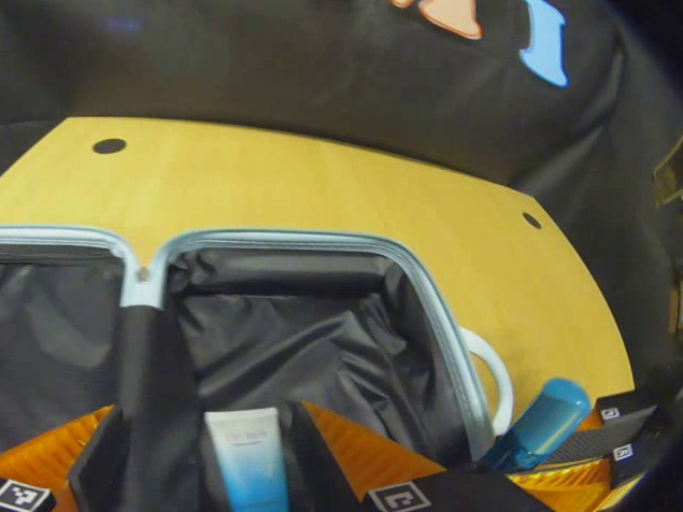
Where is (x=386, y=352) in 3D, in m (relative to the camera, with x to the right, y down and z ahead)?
(0.043, 0.090, 0.285)

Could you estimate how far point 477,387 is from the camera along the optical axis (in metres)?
0.220

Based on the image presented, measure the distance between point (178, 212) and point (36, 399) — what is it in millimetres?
274

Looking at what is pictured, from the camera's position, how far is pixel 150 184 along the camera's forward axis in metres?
0.372

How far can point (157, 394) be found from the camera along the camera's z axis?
14.9 centimetres

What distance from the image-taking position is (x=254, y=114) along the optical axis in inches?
21.06

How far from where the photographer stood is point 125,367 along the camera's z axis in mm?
145

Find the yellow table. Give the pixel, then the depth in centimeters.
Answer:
(276, 180), 46.5 centimeters

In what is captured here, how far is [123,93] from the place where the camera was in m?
0.425

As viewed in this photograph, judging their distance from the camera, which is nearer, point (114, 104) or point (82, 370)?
point (82, 370)

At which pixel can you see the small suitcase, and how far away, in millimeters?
(276, 239), 258 millimeters

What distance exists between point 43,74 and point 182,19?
261mm

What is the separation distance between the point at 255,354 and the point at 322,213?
249 mm

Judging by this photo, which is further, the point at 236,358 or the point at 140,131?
the point at 140,131

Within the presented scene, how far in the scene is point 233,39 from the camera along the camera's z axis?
416 millimetres

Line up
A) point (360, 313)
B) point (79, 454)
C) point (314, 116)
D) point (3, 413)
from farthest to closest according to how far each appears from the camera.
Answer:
point (314, 116) → point (360, 313) → point (3, 413) → point (79, 454)

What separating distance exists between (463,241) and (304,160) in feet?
0.943

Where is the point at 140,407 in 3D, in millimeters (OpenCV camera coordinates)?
(-93, 87, 133)

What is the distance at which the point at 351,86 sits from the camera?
1.757 feet

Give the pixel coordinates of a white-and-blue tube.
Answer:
(250,481)
